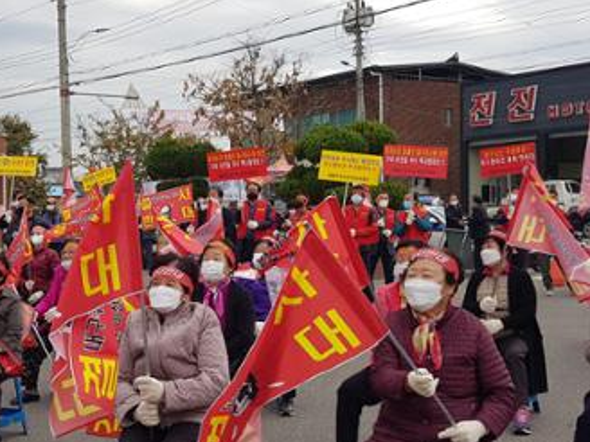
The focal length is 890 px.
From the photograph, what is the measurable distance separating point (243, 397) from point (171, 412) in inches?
17.2

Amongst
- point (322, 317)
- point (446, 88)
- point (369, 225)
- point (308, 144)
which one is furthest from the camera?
point (446, 88)

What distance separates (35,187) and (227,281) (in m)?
36.8

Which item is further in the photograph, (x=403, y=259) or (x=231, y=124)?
(x=231, y=124)

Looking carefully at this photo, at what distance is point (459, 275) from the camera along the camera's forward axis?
4.35 m

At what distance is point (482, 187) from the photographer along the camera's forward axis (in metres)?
41.4

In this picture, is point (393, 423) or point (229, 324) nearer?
point (393, 423)

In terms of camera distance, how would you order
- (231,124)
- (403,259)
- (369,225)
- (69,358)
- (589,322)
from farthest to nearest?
(231,124), (369,225), (589,322), (403,259), (69,358)

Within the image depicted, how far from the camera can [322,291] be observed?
13.1 feet

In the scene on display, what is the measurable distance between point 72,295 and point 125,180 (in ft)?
2.31

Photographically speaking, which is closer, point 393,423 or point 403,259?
point 393,423

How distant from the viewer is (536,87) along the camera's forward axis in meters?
38.3

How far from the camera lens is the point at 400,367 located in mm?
4226

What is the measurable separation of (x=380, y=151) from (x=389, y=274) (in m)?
11.3

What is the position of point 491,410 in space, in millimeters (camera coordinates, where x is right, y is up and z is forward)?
(882, -855, 4086)

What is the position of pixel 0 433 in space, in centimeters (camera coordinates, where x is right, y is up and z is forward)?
(-238, -173, 703)

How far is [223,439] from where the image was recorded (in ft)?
13.5

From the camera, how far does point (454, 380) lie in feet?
13.7

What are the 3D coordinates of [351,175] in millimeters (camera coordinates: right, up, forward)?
(896, 731, 14353)

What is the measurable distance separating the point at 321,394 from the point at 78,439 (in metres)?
2.50

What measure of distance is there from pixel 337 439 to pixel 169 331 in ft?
5.92

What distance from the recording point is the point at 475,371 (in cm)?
420

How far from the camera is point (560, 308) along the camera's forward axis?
1433cm
